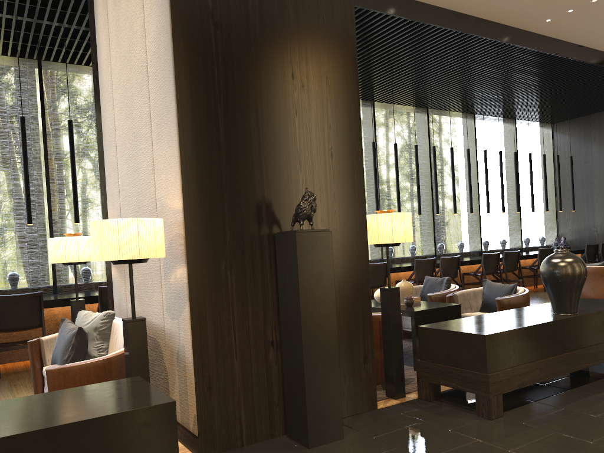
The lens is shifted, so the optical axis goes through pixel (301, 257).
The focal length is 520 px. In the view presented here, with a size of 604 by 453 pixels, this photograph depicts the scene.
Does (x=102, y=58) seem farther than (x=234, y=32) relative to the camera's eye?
Yes

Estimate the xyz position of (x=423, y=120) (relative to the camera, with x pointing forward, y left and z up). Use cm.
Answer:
(1129, -263, 296)

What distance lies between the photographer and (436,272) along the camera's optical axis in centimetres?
866

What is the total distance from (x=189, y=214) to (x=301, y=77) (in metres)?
1.14

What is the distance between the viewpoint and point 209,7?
2.92 m

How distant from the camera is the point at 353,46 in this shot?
136 inches

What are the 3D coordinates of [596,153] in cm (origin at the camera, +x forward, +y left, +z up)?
(1270, -715, 254)

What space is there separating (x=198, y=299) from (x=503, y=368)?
75.7 inches

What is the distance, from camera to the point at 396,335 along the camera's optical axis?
12.2 feet

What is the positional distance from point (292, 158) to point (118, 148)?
1637 mm

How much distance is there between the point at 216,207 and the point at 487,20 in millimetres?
6260

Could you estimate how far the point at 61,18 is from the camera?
6553 mm

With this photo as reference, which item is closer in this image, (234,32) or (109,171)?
(234,32)

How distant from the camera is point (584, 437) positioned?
2812mm

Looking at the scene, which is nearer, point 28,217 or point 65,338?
point 65,338

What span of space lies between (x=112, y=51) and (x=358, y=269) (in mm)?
2546

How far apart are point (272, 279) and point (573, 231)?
12.4 m

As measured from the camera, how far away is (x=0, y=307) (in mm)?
5268

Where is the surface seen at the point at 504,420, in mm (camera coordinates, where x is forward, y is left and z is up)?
(3138, -1218, -982)

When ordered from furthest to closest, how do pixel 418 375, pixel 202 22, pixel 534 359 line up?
pixel 418 375
pixel 534 359
pixel 202 22

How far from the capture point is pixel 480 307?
5379 millimetres

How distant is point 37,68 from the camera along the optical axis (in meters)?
7.30

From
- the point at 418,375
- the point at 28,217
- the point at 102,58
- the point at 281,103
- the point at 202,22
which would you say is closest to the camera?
the point at 202,22
